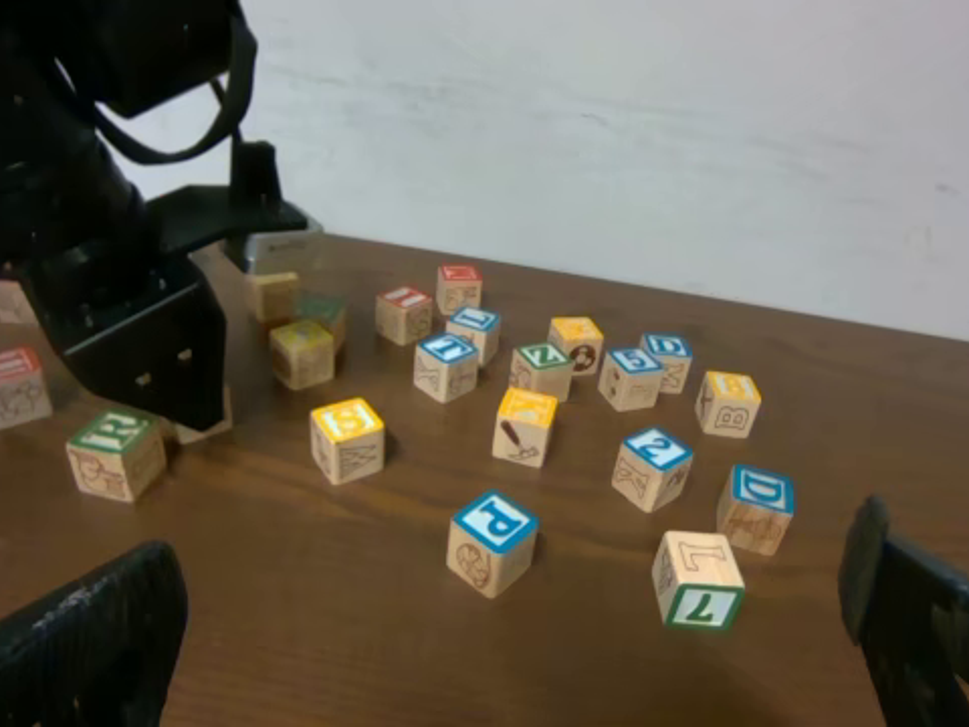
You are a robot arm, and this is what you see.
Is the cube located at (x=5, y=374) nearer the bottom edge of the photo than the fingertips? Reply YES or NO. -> NO.
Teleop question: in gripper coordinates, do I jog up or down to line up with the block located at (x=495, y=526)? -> Down.
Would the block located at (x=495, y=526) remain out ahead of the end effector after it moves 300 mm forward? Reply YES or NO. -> NO.
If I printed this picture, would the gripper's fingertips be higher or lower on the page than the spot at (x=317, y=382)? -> Lower.
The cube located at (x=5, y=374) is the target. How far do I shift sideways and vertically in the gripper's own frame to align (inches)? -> Left: 10.5 in, then down: 3.0 in.
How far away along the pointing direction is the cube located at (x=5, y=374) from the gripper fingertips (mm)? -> 234 mm.
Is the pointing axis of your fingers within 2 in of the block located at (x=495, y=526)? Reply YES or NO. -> NO.
